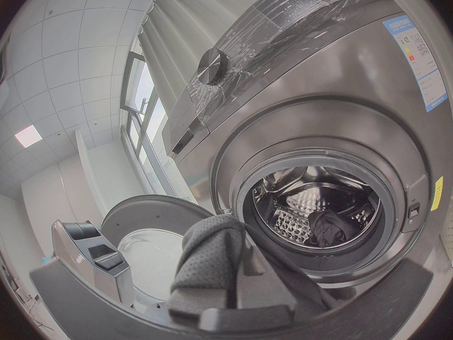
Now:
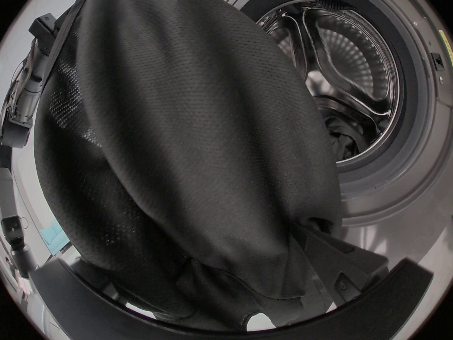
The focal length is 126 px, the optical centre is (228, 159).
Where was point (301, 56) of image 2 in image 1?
hidden
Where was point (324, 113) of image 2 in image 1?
[322, 190]
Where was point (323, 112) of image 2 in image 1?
[321, 189]
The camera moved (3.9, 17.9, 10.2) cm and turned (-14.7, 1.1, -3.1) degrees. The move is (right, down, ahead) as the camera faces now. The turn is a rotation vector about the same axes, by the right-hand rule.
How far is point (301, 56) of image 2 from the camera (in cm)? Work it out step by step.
Match in image 1: hidden, so can't triangulate
Depth by eye ≈ 28.1 cm
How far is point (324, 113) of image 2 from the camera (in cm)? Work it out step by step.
Match in image 1: (322, 190)
Lens distortion: too large to triangulate
Depth by eye ≈ 33.6 cm
